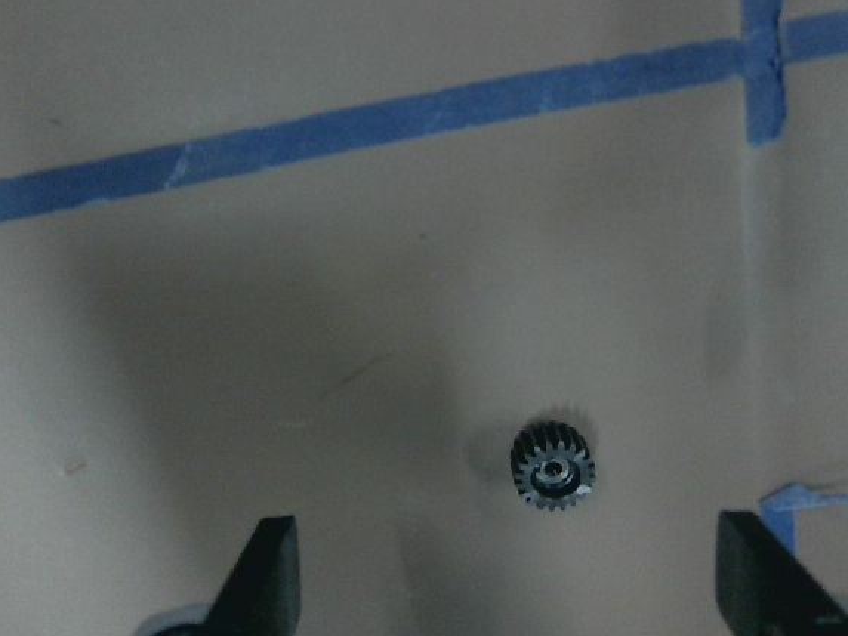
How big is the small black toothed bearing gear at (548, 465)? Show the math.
Real span ≈ 2.2 cm
Opposite edges: (514, 477), (588, 452)
Span in the image = √((588 − 514)² + (477 − 452)²) = 78 px
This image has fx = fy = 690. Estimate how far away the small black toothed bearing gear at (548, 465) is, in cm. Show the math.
Depth = focal length × real span / span in the image = 690 × 2.2 / 78 = 19.5 cm
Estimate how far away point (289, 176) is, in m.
0.17
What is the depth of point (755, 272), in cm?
17.8
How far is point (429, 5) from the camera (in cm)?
15.5
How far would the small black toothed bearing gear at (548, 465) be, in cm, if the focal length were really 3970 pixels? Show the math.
Depth = focal length × real span / span in the image = 3970 × 2.2 / 78 = 112.0 cm
